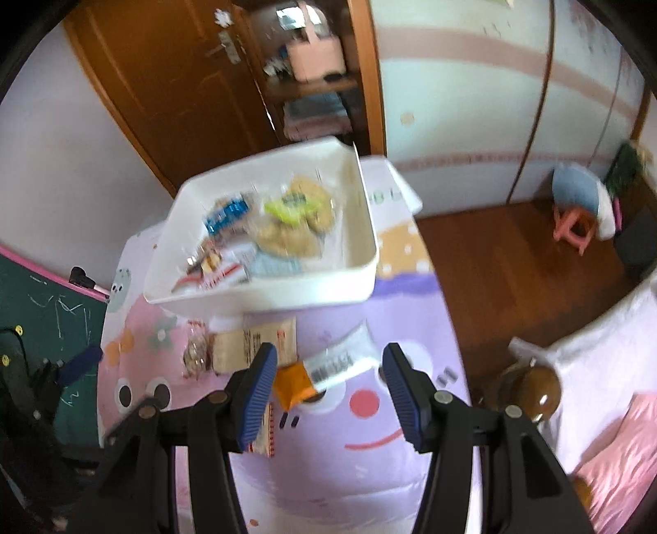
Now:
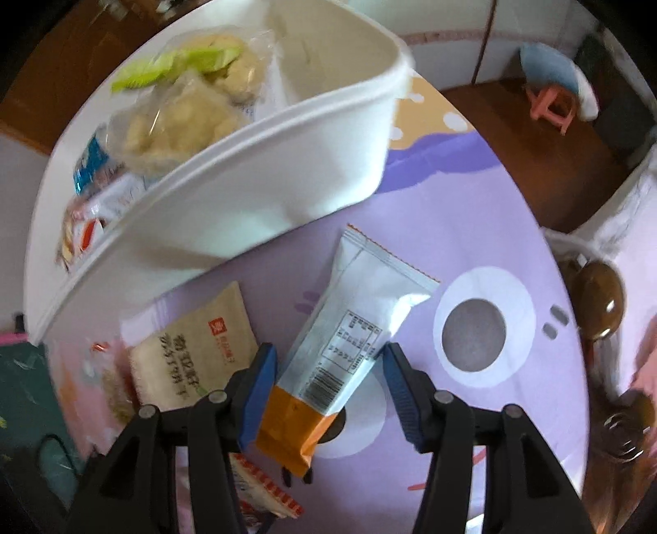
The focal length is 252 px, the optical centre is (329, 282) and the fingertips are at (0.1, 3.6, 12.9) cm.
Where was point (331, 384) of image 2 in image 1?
[323, 375]
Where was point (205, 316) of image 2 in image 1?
[276, 328]
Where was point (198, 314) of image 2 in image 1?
[272, 326]
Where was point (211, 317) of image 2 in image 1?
[278, 329]
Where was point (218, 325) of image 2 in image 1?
[281, 334]
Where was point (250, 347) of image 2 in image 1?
[293, 349]
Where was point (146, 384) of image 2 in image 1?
[221, 352]
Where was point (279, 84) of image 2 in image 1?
[339, 229]
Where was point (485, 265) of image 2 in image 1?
[411, 339]
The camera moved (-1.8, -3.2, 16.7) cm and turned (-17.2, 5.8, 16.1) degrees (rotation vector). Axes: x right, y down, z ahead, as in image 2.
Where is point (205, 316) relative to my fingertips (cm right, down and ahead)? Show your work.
Match in image 1: (276, 328)
Lens distortion: too large to triangulate
Depth by eye ≈ 13.1 cm
Right of the camera ≈ -7.1 cm
Down from the camera ≈ 1.9 cm
From the fingertips = (right, down, depth) - fingertips = (-7.1, 1.9, 13.1) - (0.1, 3.6, 12.9) = (-7.2, -1.7, 0.2) cm
Between the fingers? no
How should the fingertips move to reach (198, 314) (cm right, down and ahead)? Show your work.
Match in image 1: (272, 326)
Lens distortion: too large to triangulate
Depth by eye ≈ 13.3 cm
Right of the camera ≈ -7.7 cm
Down from the camera ≈ 1.9 cm
From the fingertips = (right, down, depth) - fingertips = (-7.7, 1.9, 13.3) - (0.1, 3.6, 12.9) = (-7.8, -1.7, 0.4) cm
Between the fingers? no
